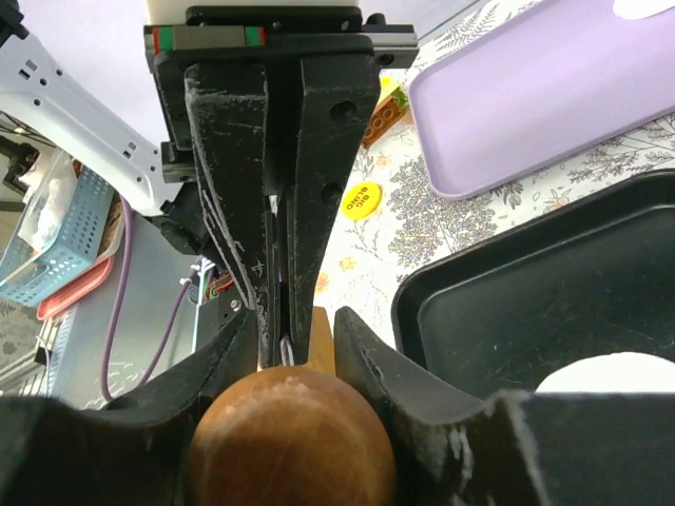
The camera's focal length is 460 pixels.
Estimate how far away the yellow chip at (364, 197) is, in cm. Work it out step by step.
Real size ≈ 5.0 cm
Endpoints: (345, 214), (379, 186)
Apparent size = √((379 − 345)² + (214 − 186)²) = 44 px
Depth = focal length × real size / apparent size = 460 × 5.0 / 44 = 52.3 cm
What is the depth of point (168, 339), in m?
0.618
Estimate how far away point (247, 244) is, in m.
0.160
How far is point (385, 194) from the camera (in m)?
0.510
